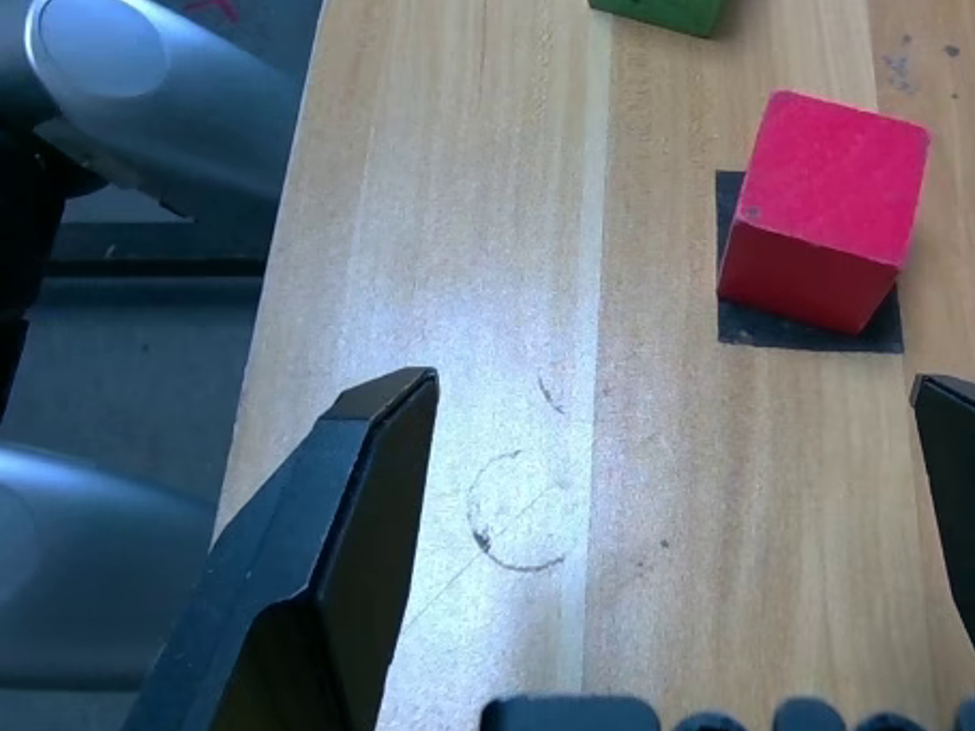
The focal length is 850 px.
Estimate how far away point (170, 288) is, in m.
1.097
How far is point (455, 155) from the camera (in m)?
0.250
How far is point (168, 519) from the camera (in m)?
0.381
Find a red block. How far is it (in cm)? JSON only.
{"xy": [819, 236], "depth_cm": 19.7}
